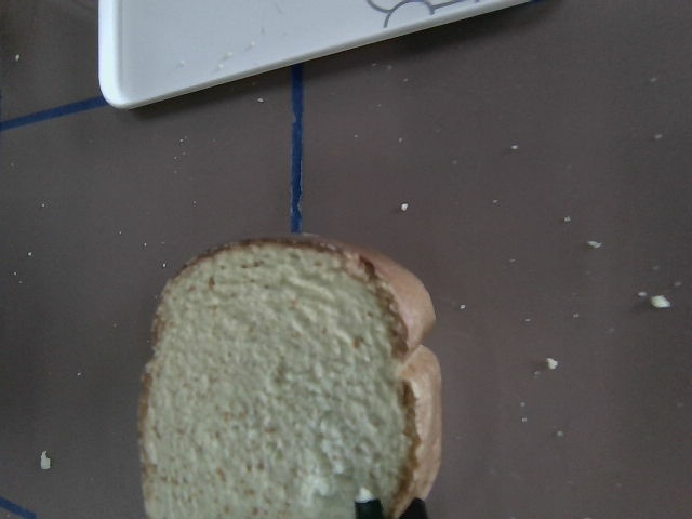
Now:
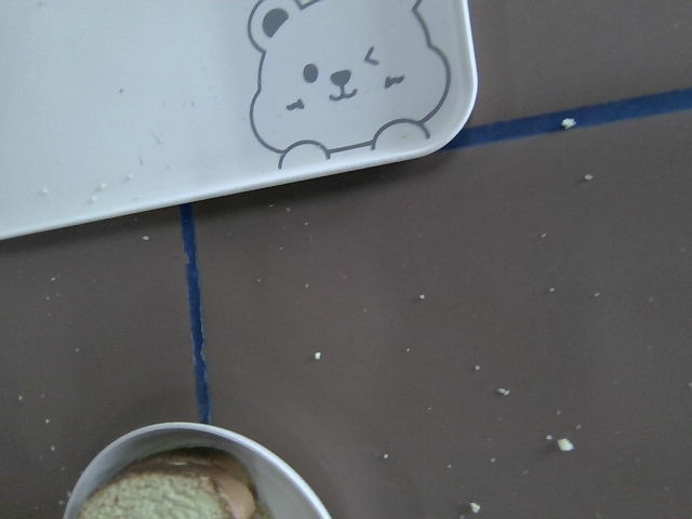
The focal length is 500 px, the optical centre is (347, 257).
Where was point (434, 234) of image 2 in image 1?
[534, 83]
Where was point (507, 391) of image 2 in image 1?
[598, 244]
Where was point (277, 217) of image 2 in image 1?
[380, 75]
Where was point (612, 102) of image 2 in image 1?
out of view
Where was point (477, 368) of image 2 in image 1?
[566, 220]
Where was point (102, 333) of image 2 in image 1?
[216, 188]
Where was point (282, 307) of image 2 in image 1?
[376, 161]
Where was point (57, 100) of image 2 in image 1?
out of view
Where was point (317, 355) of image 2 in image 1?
[404, 206]
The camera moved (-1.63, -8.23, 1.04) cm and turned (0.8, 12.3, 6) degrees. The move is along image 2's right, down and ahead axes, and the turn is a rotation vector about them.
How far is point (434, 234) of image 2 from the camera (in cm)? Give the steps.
In image 1: (534, 83)
Lens distortion: small
With the camera's turn undone = (534, 83) rotated by (-0.8, -12.3, -6) degrees = (401, 87)
Disparity in y = 87 − 234 = -147 px
Pixels from centre = 87 − 257 = -170 px
Depth = (focal length × move down − pixels from centre × move ahead) ÷ disparity = (500 × (-8.23) − (-170) × 1.04) ÷ (-147) = (-4115 − (-176.8)) ÷ (-147) = -3938.2 ÷ (-147) = 26.8 cm
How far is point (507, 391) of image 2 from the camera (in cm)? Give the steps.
In image 1: (598, 244)
Lens distortion: small
With the camera's turn undone = (598, 244) rotated by (-0.8, -12.3, -6) degrees = (473, 233)
Disparity in y = 233 − 391 = -158 px
Pixels from centre = 233 − 257 = -24 px
Depth = (focal length × move down − pixels from centre × move ahead) ÷ disparity = (500 × (-8.23) − (-24) × 1.04) ÷ (-158) = (-4115 − (-24.96)) ÷ (-158) = -4090.04 ÷ (-158) = 25.9 cm
